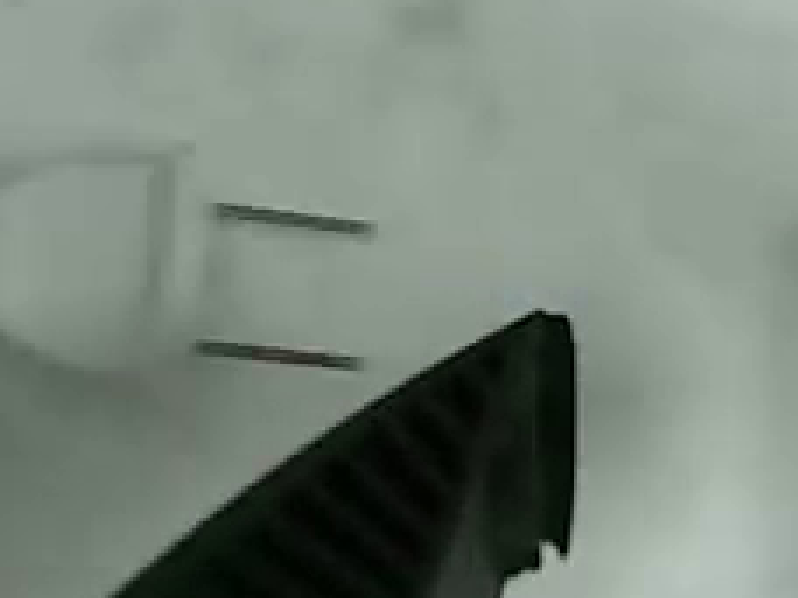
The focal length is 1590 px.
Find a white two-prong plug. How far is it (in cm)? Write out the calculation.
Pixel: (71, 253)
Edge pixels: (57, 162), (57, 361)
Apparent size = 361 − 162 = 199 px
True size ≈ 2.0 cm
Distance from the camera = focal length × true size ÷ apparent size = 1590 × 2.0 ÷ 199 = 16.0 cm
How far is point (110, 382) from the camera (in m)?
0.15
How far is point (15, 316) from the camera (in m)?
0.15
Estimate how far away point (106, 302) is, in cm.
15.5
